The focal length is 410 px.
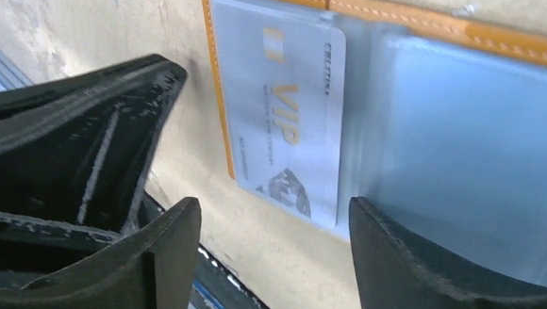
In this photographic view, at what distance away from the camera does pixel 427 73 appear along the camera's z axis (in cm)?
10.5

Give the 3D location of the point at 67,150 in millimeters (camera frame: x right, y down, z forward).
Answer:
(-81, -2, 162)

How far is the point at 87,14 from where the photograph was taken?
25.8cm

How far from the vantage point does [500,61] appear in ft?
0.30

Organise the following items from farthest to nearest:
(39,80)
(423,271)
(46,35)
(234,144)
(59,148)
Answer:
(39,80)
(46,35)
(234,144)
(59,148)
(423,271)

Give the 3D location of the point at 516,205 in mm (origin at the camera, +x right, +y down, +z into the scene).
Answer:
(63, 13, 105)

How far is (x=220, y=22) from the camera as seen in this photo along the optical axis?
0.15m

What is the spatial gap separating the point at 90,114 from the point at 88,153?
16 millimetres

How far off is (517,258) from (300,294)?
0.15 m

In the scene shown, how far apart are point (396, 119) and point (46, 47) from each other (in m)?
0.33

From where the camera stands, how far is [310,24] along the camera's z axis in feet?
0.41

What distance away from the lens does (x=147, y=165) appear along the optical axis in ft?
0.61

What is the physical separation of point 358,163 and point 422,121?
0.03 metres

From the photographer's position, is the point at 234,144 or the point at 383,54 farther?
the point at 234,144

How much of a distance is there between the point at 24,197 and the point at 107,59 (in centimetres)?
13.9

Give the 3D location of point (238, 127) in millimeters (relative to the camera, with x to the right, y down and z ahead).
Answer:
(-15, -12, 177)

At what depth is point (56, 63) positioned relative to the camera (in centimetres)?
35.0

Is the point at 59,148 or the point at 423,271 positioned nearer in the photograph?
the point at 423,271

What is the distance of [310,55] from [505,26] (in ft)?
0.18

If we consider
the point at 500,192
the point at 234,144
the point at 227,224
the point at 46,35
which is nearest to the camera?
the point at 500,192

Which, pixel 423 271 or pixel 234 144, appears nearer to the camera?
pixel 423 271

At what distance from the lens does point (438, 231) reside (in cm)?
12.8

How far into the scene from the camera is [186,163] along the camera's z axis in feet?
0.86
